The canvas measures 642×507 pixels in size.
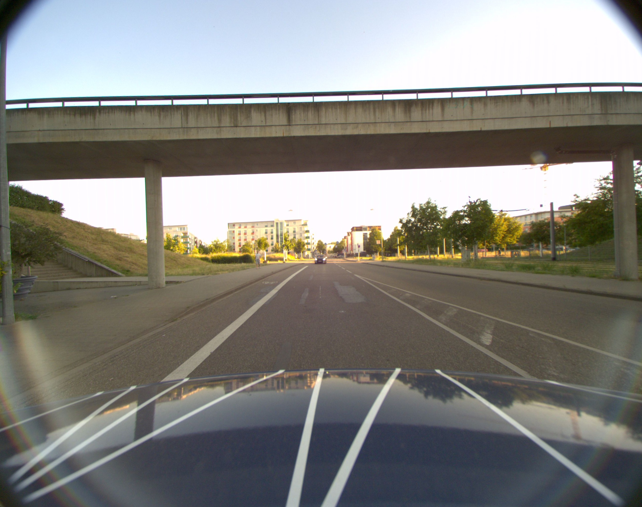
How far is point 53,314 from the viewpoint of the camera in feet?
20.5

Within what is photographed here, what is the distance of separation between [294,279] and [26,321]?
10.4m

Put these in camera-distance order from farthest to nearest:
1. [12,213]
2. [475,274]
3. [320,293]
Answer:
[12,213] > [475,274] > [320,293]

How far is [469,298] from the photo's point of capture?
7759 millimetres

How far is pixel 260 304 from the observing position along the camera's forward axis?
737 cm

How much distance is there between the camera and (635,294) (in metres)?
7.59

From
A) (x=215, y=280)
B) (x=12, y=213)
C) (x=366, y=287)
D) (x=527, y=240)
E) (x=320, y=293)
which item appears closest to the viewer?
(x=320, y=293)

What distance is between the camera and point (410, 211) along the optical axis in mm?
27783

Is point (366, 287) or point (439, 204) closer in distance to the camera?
point (366, 287)

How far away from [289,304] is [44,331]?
18.2 feet

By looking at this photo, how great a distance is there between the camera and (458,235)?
20.5m

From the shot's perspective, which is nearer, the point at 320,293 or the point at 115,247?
the point at 320,293

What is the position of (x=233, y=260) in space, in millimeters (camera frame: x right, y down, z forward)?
(-13693, 684, 34716)

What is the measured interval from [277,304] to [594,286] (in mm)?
12550

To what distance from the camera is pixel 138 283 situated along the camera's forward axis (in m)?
11.3

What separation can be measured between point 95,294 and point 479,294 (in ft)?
51.7

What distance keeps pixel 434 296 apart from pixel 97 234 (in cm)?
2789

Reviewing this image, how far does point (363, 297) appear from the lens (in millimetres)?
8277

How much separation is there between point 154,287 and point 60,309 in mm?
2871

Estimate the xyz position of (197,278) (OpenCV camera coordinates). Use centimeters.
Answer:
(-779, 141, 1401)

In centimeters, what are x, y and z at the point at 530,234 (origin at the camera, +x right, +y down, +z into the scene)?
(2779, -288, 3011)

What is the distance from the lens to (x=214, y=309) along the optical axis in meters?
6.88
